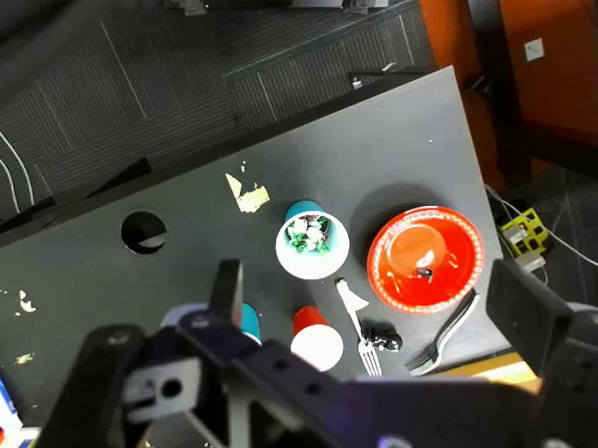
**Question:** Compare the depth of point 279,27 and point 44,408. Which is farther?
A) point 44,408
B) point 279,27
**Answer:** B) point 279,27

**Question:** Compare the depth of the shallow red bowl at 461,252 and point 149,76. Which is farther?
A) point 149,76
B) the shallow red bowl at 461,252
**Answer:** A) point 149,76

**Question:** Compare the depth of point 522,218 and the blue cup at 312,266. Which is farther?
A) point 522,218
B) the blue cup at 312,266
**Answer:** A) point 522,218

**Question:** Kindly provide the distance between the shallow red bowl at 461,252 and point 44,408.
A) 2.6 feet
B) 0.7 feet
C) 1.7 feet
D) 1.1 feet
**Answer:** A) 2.6 feet

